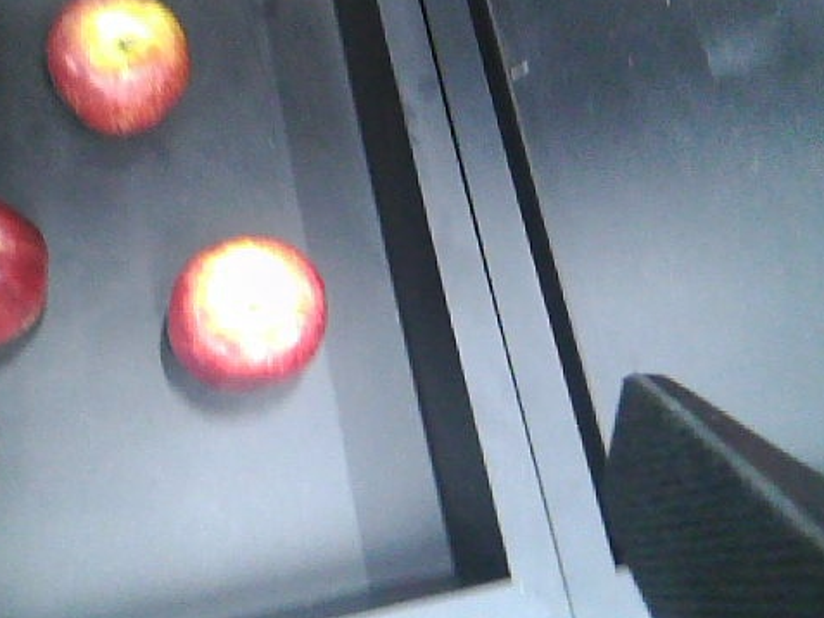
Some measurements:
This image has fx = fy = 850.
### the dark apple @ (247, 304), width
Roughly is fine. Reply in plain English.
The dark apple @ (247, 304) has a width of 0.08m.

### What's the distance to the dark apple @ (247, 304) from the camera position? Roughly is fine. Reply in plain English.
From the lens, the dark apple @ (247, 304) is about 0.40m away.

